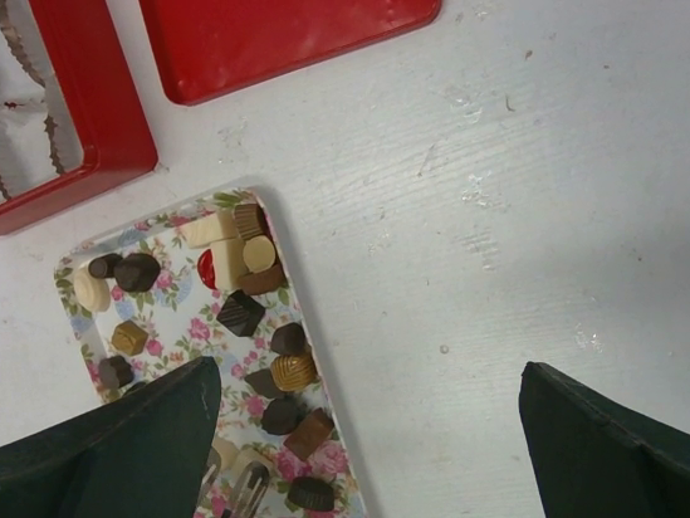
Q: Which way, right or left, should you tell someone standing behind the camera and facing the same way to turn so the red lid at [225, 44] is straight ahead?
A: Left.
Q: From the camera's view, is it false that the red lid is to the right of the gripper?
A: Yes.
